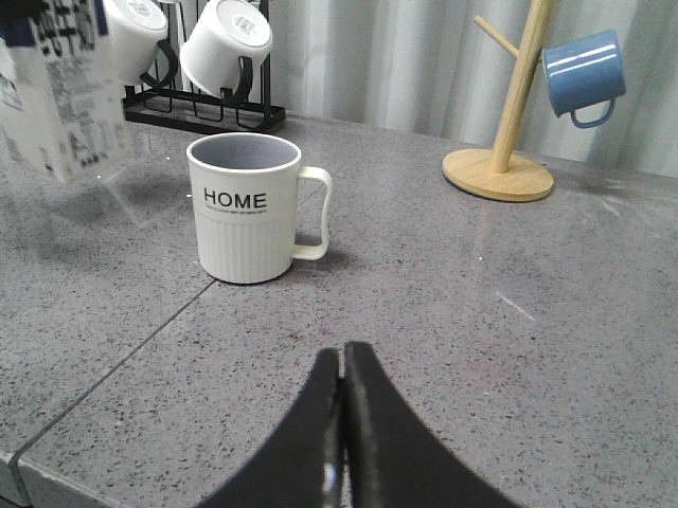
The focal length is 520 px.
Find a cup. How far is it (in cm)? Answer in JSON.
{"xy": [246, 174], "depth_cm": 34.9}
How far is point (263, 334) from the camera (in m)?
0.354
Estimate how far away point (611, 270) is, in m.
0.459
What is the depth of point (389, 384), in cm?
9.5
